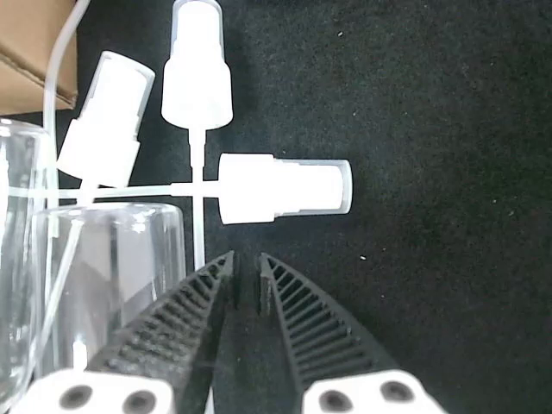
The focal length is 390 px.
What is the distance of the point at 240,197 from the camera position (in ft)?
0.454

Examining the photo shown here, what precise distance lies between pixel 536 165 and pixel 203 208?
134 mm

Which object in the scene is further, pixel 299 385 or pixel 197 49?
pixel 197 49

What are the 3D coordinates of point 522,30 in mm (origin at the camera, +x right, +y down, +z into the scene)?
(101, -69, 157)

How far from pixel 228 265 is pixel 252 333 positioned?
1.76 inches

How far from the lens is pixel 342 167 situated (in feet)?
0.481

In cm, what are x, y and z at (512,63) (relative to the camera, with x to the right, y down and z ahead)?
(9.7, -5.6, 15.7)

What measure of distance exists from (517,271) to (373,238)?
0.187ft

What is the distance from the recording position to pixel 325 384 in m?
0.078

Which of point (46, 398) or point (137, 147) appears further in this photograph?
point (137, 147)

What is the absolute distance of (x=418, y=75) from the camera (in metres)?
0.158

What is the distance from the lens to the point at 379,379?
7.9 centimetres

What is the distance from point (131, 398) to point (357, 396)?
4.3 cm

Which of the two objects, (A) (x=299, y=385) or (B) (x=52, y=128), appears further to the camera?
(B) (x=52, y=128)

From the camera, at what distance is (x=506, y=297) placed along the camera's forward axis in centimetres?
15.4

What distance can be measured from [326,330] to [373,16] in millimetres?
128

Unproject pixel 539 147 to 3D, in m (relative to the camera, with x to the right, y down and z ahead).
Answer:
(0.106, -0.022, 0.155)

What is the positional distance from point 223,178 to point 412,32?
0.322 ft

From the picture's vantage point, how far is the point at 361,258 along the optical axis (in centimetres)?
15.7

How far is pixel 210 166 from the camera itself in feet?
0.527

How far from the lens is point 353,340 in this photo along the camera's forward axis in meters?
0.093
